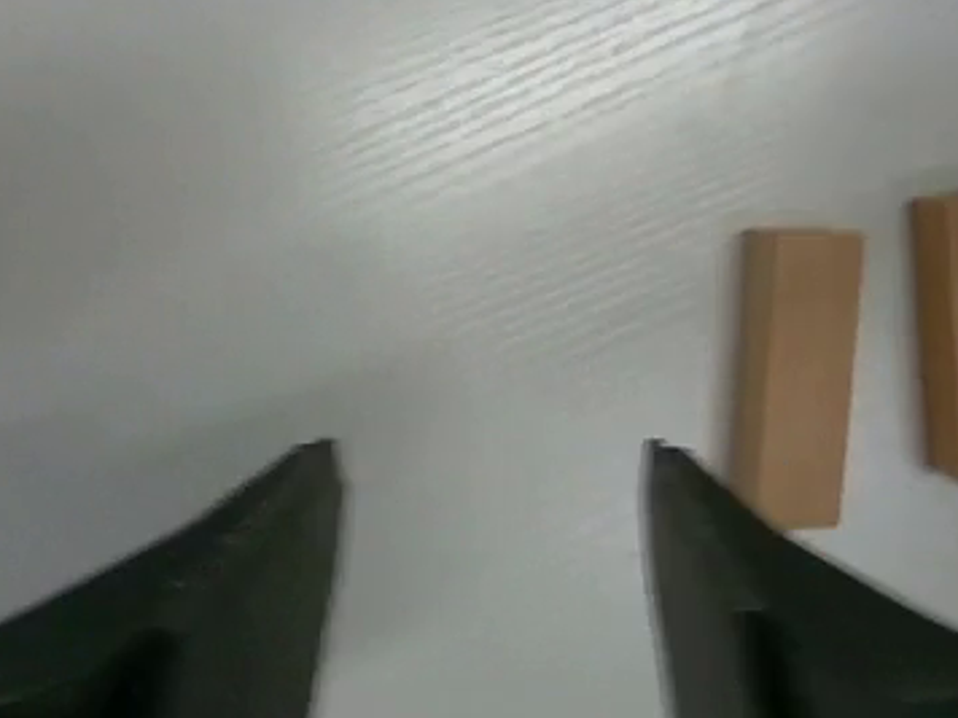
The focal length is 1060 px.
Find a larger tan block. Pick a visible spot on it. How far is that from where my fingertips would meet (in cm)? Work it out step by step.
Where the fingertips would meet: at (487, 469), depth ≈ 14.9 cm
Larger tan block: at (797, 270), depth ≈ 24.8 cm
Ahead = object depth - fingertip depth = 24.8 - 14.9 = 9.9 cm
Right of the fingertips ≈ 6.9 cm
Down from the fingertips ≈ -3.4 cm
Distance = √(ahead² + right² + down²) = √(9.9² + 6.9² + (-3.4)²) = 12.5 cm
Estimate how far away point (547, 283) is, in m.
0.247
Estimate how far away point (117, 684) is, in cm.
7.2
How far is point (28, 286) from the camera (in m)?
0.217
